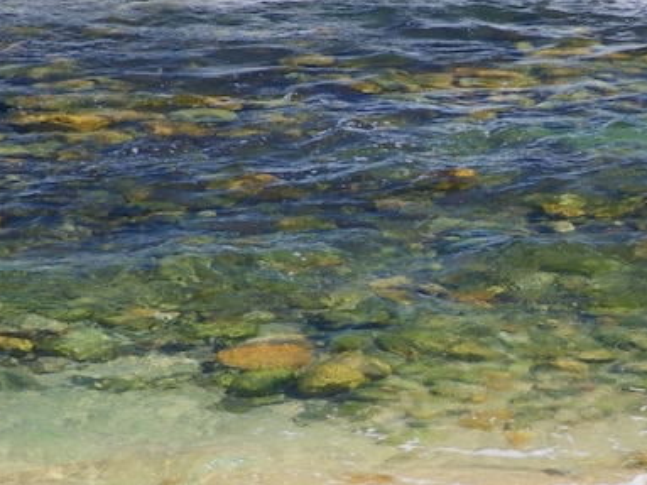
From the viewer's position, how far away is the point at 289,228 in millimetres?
6690

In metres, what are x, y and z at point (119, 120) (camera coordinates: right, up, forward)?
(-1.13, 0.68, 8.42)

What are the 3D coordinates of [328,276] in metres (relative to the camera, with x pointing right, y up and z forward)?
(0.02, -0.14, 6.15)

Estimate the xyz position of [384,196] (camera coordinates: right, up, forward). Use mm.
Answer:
(292, 218, 7072)

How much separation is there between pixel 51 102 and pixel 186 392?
3949 millimetres

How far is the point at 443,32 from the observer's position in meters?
10.3

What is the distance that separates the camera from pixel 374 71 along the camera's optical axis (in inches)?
367

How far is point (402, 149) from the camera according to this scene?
7.74 meters

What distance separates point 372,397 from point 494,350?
57 centimetres

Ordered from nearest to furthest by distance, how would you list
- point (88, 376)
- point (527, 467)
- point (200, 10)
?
point (527, 467), point (88, 376), point (200, 10)

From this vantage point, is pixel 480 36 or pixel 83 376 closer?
pixel 83 376

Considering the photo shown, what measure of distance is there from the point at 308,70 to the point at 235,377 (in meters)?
4.40

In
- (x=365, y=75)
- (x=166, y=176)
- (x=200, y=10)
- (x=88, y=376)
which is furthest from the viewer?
(x=200, y=10)

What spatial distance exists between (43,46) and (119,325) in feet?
15.8

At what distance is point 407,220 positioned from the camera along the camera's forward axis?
6.76m

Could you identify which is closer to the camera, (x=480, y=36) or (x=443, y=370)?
(x=443, y=370)

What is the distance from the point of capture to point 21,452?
15.9 ft

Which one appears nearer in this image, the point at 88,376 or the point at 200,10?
the point at 88,376

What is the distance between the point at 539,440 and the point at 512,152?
313 cm

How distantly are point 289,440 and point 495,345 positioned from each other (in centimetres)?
100

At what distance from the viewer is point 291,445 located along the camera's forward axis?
188 inches

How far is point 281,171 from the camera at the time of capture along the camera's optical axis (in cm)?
750

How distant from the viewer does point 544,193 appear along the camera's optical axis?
7.01 metres
